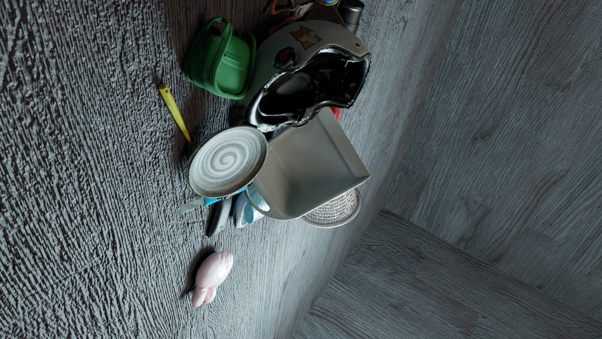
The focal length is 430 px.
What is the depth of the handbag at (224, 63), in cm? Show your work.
Endpoints: (229, 22), (197, 86)
Actual size ~ 12.0 cm
Size in pixels = sqrt((229 - 197)**2 + (86 - 22)**2) = 72 px
Distance from the camera = focal length * actual size / size in pixels = 430 * 12.0 / 72 = 71.7 cm
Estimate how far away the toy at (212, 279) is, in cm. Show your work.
Endpoints: (226, 251), (193, 306)
Actual size ~ 16.6 cm
Size in pixels = sqrt((226 - 193)**2 + (306 - 251)**2) = 64 px
Distance from the camera = focal length * actual size / size in pixels = 430 * 16.6 / 64 = 111.5 cm
